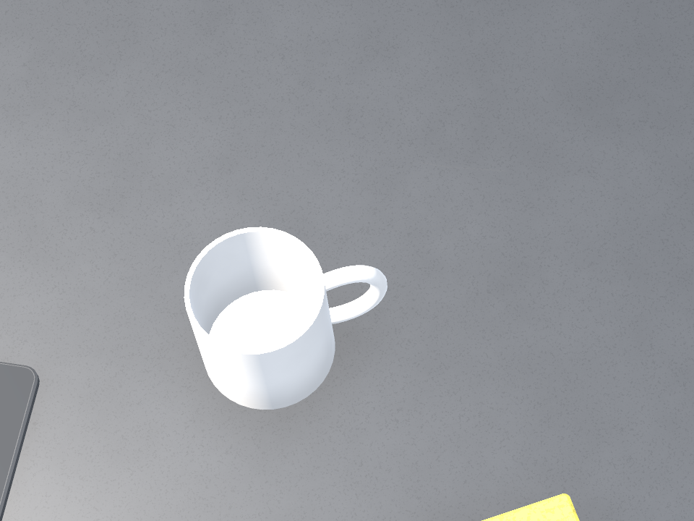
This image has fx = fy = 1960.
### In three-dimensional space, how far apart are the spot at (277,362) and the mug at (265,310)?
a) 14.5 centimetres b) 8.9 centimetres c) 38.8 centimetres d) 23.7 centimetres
b

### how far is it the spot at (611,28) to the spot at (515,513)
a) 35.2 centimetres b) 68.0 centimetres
a

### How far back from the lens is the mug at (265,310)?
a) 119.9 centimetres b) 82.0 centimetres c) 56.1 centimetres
a

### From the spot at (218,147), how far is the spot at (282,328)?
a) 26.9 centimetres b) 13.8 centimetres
b

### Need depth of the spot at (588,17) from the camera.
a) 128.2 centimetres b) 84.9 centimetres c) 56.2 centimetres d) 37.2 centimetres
a

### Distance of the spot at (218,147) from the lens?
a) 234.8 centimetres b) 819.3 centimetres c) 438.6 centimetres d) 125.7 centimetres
d

